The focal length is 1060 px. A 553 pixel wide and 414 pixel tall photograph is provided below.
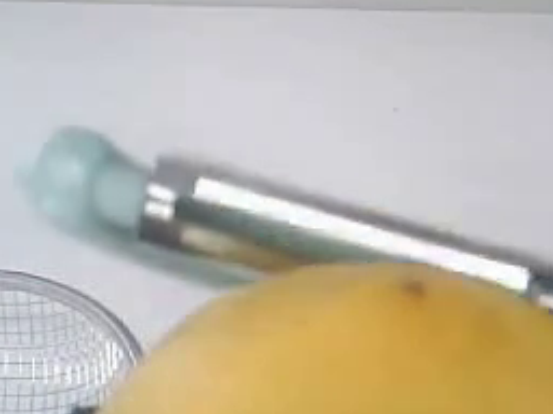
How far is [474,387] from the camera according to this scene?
3.41 inches

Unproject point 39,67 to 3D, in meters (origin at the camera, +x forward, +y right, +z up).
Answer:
(0.735, -0.159, 0.094)

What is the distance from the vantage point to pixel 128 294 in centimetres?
52.8

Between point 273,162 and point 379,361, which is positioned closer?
point 379,361

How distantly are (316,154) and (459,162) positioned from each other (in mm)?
83

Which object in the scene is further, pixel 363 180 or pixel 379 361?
pixel 363 180

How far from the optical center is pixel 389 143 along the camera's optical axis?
1.994 ft

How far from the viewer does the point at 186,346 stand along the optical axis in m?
0.098

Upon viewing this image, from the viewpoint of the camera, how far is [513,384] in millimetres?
88

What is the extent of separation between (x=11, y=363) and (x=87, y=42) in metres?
0.372

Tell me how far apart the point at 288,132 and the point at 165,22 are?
185 millimetres

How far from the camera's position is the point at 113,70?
0.720 m

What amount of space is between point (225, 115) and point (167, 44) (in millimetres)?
111

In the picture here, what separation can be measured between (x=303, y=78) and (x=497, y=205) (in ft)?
0.602

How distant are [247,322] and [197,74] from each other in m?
0.614

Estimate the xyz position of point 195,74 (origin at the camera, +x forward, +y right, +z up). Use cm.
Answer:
(70.1, -5.3, 8.7)

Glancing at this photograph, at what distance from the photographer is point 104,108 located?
679mm

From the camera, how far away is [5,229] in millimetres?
586

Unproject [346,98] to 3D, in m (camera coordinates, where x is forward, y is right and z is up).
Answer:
(0.653, 0.043, 0.067)

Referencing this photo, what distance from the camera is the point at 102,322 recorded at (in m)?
0.408
